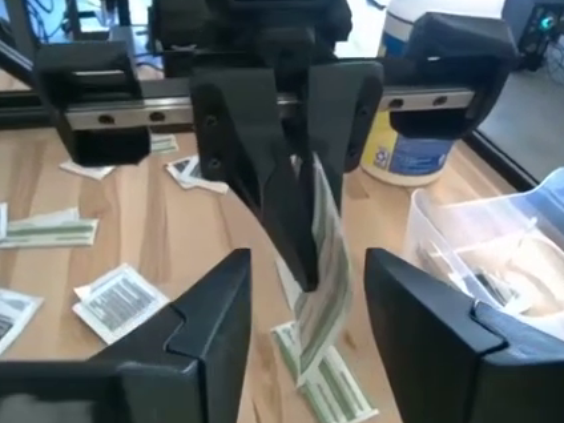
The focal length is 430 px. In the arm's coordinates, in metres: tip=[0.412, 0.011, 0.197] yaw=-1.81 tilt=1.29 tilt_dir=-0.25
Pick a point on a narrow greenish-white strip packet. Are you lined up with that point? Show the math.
Narrow greenish-white strip packet: pixel (322, 294)
Going straight down, the gripper lands: below the picture
Gap right in the picture ≈ 0.004 m
Gap up in the picture ≈ 0.013 m
Picture right, in the arm's axes = (cos(yaw), sin(yaw)) = (cos(-1.81), sin(-1.81)) = (-0.237, -0.972)
Picture up, in the arm's axes = (-sin(yaw), cos(yaw)) = (0.972, -0.237)
Move = gap right × picture right + gap up × picture up = 0.004 × (-0.237, -0.972) + 0.013 × (0.972, -0.237) = (0.012, -0.007) m
Target = tip + move = (0.412, 0.011) + (0.012, -0.007) = (0.424, 0.004) m
Length of the move = √(0.012² + (-0.007)²) = 0.014 m
Lined up (within 0.02 m)? 0.014 < 0.02, so yes
